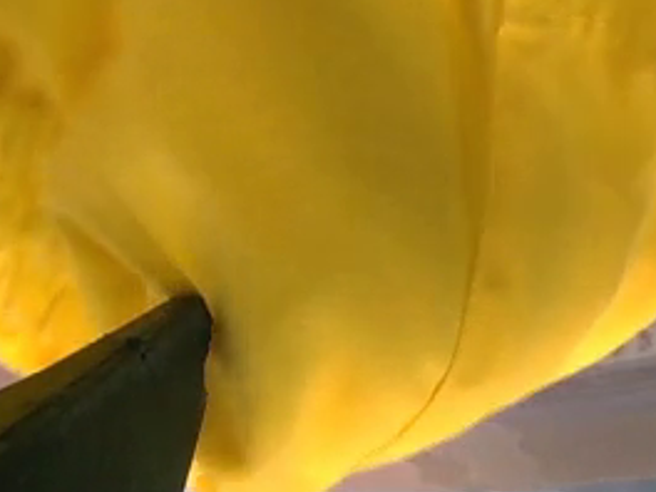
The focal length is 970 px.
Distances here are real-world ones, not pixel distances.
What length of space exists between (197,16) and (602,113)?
0.185ft

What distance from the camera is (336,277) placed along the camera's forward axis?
137 mm

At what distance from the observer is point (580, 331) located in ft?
0.453

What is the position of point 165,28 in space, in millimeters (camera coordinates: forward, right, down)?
(136, -21, -30)

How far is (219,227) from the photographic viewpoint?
0.139 metres

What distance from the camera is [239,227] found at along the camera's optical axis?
0.454 ft

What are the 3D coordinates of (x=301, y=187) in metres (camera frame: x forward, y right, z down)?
(0.136, -0.003, -0.008)

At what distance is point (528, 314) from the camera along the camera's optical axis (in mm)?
137

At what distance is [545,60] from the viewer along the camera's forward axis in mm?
129

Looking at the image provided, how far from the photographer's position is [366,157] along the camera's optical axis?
0.439ft

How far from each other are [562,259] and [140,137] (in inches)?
2.40

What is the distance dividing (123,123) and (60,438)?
50 mm

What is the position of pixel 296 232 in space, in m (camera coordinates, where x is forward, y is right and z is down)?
(0.137, -0.004, -0.002)

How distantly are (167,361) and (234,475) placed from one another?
2.7 cm

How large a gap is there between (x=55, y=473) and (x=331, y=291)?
1.82 inches

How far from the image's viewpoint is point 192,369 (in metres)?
0.146

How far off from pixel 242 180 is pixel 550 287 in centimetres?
4.5

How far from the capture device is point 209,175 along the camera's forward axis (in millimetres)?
138
